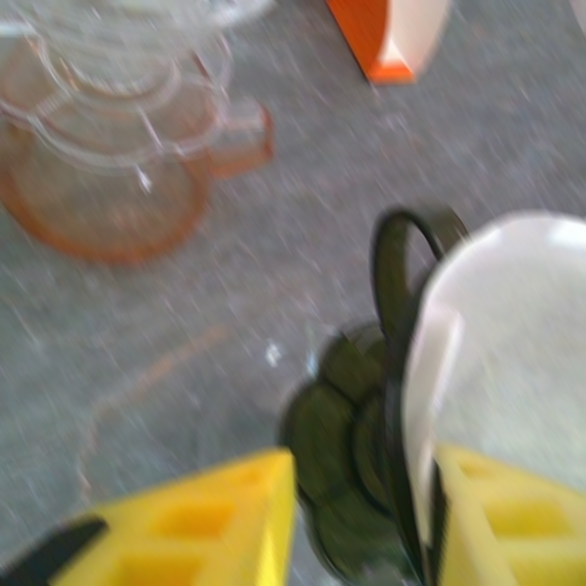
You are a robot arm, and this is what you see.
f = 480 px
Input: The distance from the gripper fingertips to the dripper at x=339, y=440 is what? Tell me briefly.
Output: About 72 mm.
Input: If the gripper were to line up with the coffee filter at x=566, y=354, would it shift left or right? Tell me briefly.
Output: Going by the photo, right.
